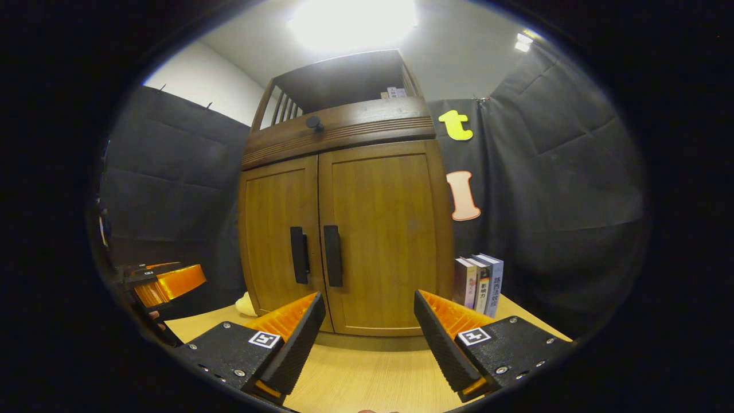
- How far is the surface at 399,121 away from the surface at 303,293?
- approximately 52.0 centimetres
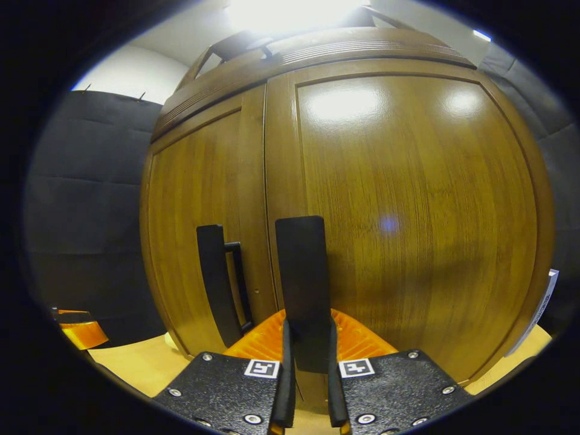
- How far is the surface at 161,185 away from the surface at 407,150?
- approximately 31.4 centimetres
